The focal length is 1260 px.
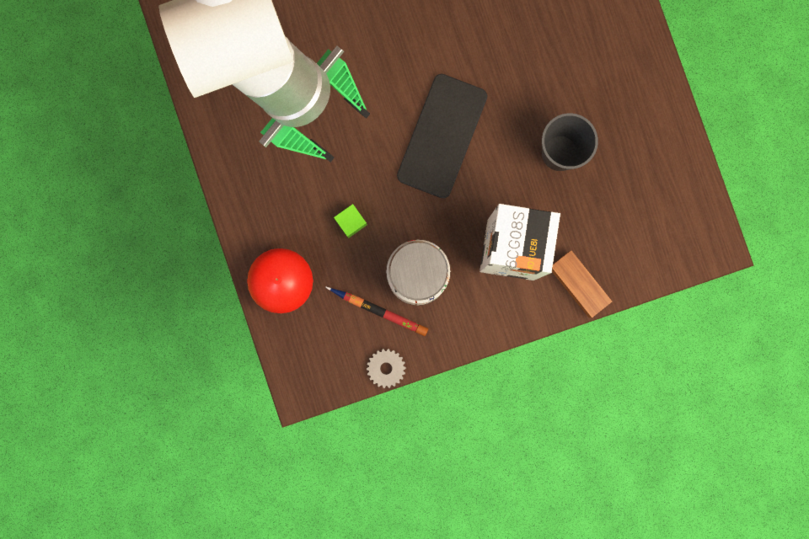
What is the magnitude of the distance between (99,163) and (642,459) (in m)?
1.120

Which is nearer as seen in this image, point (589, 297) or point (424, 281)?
point (424, 281)

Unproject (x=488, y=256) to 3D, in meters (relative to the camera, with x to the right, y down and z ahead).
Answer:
(0.100, -0.016, 1.497)

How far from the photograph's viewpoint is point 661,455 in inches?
89.03

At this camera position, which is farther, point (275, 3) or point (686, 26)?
point (686, 26)

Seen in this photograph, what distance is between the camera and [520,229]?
1446mm

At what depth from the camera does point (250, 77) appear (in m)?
1.187

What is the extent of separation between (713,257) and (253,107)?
25.02 inches

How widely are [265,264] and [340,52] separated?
0.361 m

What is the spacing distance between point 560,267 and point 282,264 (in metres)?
0.357

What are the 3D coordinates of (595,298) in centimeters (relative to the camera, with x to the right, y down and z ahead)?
(24.5, 3.7, 161.7)

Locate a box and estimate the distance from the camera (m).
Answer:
(520, 242), 1.445 m

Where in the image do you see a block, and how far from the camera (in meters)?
(581, 285), 1.618 meters

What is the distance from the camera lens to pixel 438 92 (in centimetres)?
165.0

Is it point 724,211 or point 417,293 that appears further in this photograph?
point 724,211

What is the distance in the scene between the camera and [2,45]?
2.302m

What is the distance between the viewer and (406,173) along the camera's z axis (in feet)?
5.396

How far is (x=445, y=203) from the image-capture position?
5.416ft

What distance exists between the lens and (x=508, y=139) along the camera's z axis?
165.5cm
